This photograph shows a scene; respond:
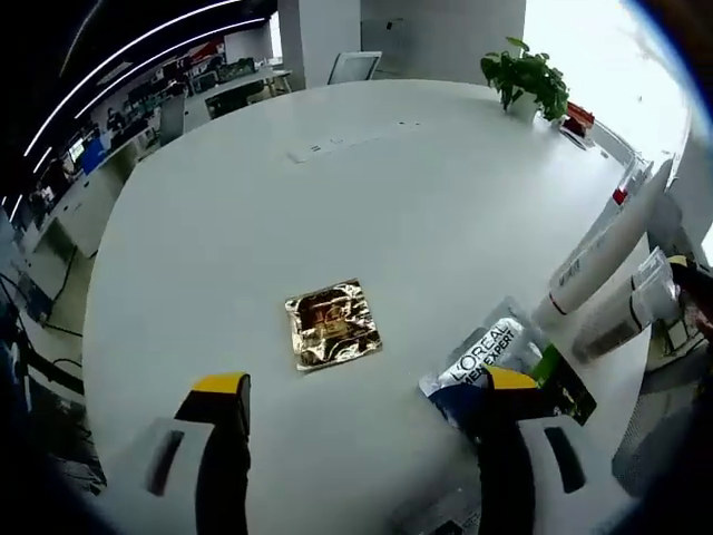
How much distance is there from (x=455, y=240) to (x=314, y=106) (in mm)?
548

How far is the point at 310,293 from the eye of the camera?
0.193 m

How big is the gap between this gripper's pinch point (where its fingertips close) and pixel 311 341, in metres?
0.057

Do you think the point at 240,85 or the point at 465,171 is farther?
the point at 240,85

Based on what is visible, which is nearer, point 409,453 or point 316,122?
point 409,453

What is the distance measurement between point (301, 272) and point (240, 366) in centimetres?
9.8

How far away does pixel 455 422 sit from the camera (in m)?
0.128

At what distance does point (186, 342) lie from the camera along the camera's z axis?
0.533 ft

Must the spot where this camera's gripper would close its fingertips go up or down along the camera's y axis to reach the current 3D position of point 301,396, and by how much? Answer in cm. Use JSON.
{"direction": "down", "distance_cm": 4.1}

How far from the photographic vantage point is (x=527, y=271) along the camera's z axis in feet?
0.664

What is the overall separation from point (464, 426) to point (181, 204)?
447 millimetres

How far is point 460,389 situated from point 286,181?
0.308 meters

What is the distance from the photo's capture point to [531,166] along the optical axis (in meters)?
0.346

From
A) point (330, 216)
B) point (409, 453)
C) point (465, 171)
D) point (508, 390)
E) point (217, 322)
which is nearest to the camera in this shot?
point (508, 390)

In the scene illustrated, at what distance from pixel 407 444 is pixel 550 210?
35.9cm

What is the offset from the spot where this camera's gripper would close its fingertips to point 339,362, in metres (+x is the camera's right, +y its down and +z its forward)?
(-0.014, 0.019, 0.036)

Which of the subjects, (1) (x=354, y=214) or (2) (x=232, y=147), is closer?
(1) (x=354, y=214)

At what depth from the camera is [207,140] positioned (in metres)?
0.447

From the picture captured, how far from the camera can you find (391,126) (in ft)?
1.333

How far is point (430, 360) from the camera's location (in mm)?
159

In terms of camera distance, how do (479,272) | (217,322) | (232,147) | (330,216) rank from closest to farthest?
(217,322), (479,272), (330,216), (232,147)

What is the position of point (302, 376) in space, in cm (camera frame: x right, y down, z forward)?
(-4.3, 7.9, 15.4)

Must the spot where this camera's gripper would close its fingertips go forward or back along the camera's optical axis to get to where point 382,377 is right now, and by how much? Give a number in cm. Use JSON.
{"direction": "forward", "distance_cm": 2.9}

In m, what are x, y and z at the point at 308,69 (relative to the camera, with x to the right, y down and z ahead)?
(-0.575, -2.096, 1.802)

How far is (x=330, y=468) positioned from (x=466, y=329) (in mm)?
147

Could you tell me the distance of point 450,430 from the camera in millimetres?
126

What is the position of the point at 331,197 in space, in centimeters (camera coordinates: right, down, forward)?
(-3.6, -8.1, 26.8)
